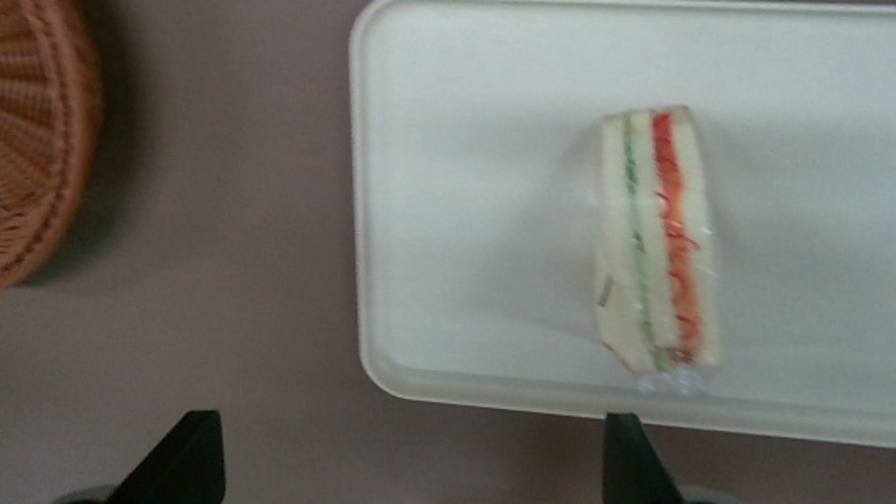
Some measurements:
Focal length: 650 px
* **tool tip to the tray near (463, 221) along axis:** 24.9 centimeters
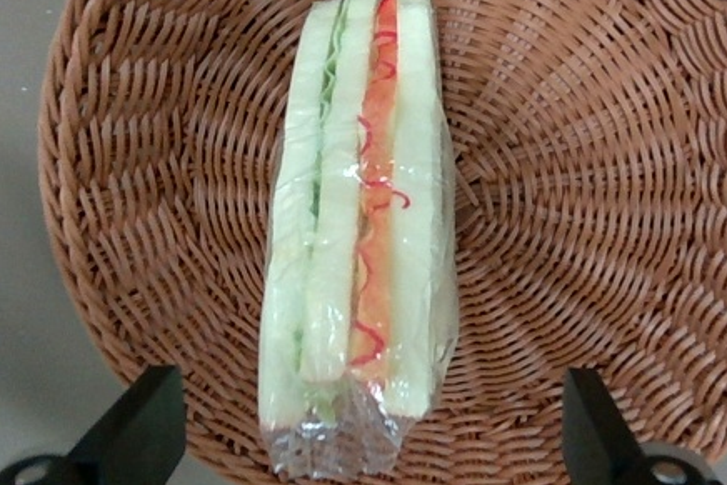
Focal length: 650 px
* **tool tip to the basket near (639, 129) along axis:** 10.3 centimeters
